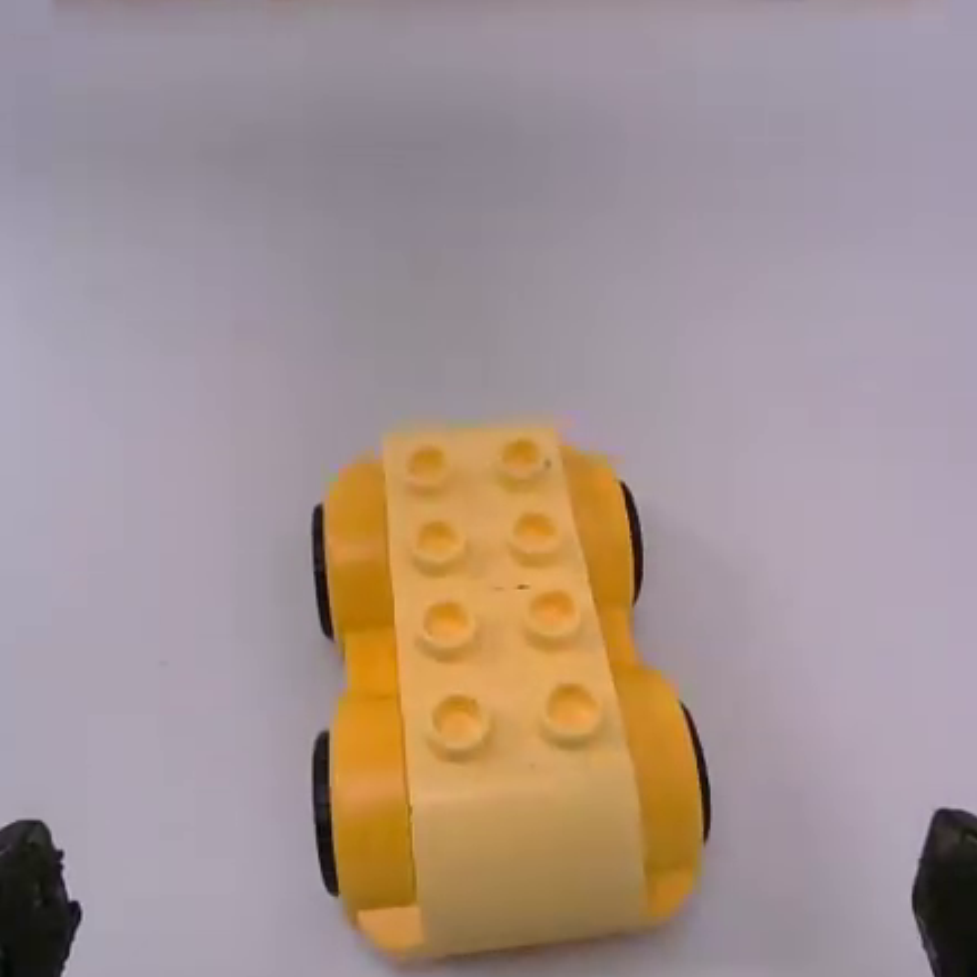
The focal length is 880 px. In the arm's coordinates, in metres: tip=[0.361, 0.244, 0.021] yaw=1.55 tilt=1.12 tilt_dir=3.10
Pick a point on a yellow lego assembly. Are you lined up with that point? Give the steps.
Yellow lego assembly: pixel (514, 794)
Where the gripper would land, going straight down: (484, 953)
Error right in the picture ≈ 0.004 m
Error up in the picture ≈ 0.017 m
Picture right, in the arm's axes = (cos(yaw), sin(yaw)) = (cos(1.55), sin(1.55)) = (0.021, 1.000)
Picture up, in the arm's axes = (-sin(yaw), cos(yaw)) = (-1.000, 0.021)
Move = error right * picture right + error up * picture up = 0.004 * (0.021, 1.000) + 0.017 * (-1.000, 0.021) = (-0.017, 0.004) m
Target = tip + move = (0.361, 0.244) + (-0.017, 0.004) = (0.344, 0.248) m
Distance to move = sqrt((-0.017)^2 + 0.004^2) = 0.017 m
Lined up (within 0.02 m)? 0.017 < 0.02, so yes
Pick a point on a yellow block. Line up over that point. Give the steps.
Yellow block: pixel (529, 843)
Where the gripper would land, going straight down: (484, 953)
Error right in the picture ≈ 0.006 m
Error up in the picture ≈ 0.011 m
Picture right, in the arm's axes = (cos(yaw), sin(yaw)) = (cos(1.55), sin(1.55)) = (0.021, 1.000)
Picture up, in the arm's axes = (-sin(yaw), cos(yaw)) = (-1.000, 0.021)
Move = error right * picture right + error up * picture up = 0.006 * (0.021, 1.000) + 0.011 * (-1.000, 0.021) = (-0.011, 0.006) m
Target = tip + move = (0.361, 0.244) + (-0.011, 0.006) = (0.350, 0.250) m
Distance to move = sqrt((-0.011)^2 + 0.006^2) = 0.013 m
Lined up before moving (within 0.02 m)? 0.013 < 0.02, so yes
